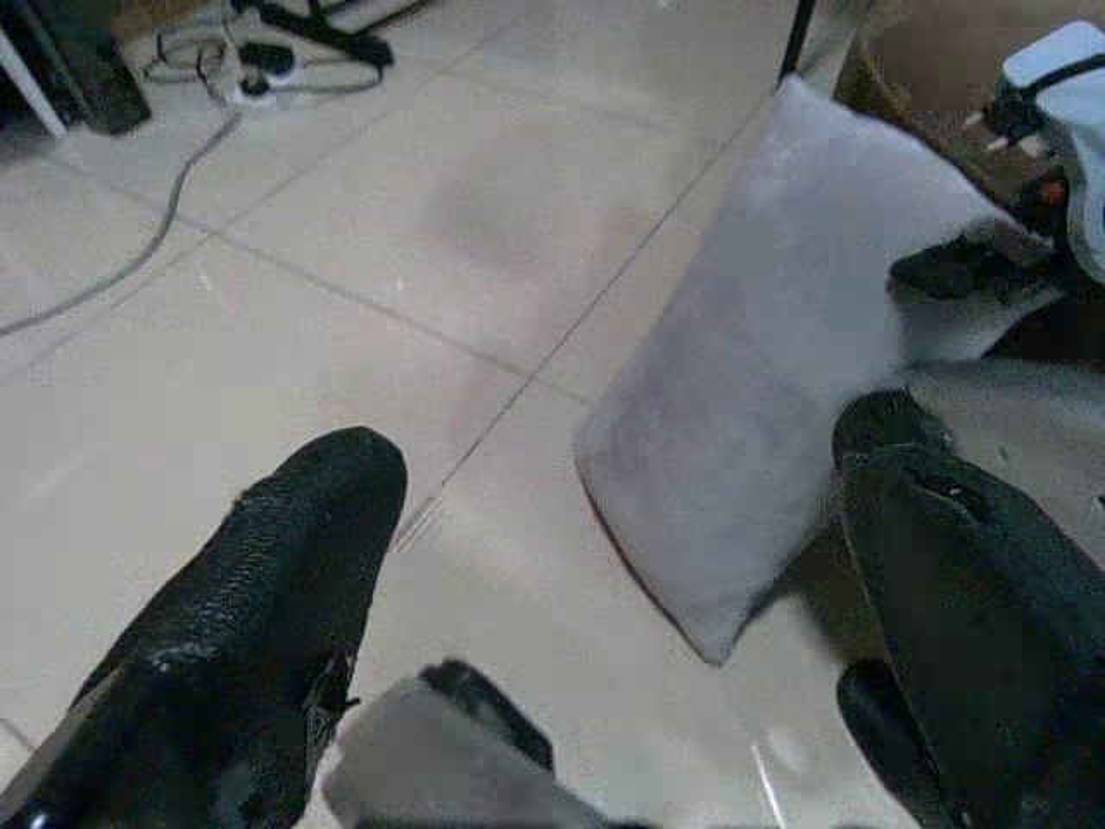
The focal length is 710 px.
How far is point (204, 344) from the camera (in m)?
0.880
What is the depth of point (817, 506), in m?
0.518
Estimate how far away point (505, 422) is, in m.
0.797
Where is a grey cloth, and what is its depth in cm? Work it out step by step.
Location: (703, 456)
Edges: (611, 530), (942, 161)
Size in the image = sqrt((942 - 611)^2 + (530 - 161)^2) = 496 px
True size ≈ 39.2 cm
Depth = focal length * true size / size in the image = 710 * 39.2 / 496 = 56.1 cm
